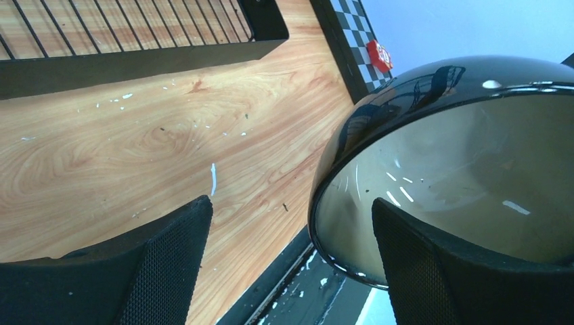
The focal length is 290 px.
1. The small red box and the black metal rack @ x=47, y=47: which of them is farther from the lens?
The small red box is farther.
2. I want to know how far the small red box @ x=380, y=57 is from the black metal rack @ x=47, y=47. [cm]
Around 53.5cm, point to point.
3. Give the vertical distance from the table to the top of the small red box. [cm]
Its top is 5.6cm up.
